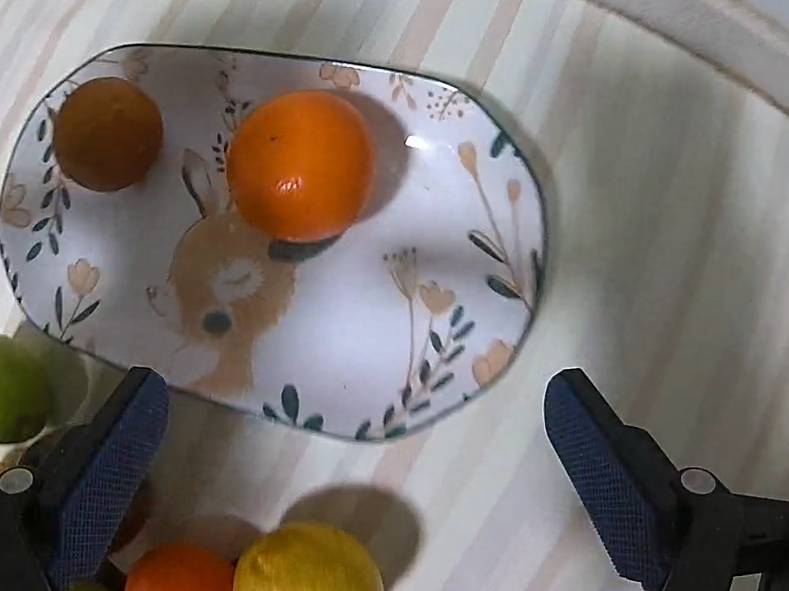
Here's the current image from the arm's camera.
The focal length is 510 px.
- Not the length, the width: how wide is the bright orange at [299, 154]? In centimetres, please. Number only.
= 5.7
- In this picture, how far from the camera is the floral plate at [368, 334]? In centimetres, please. Number only.
= 21.2
- how far away is the green apple at [5, 401] from the camera in this shot
In centimetres, please. Number only.
= 19.3
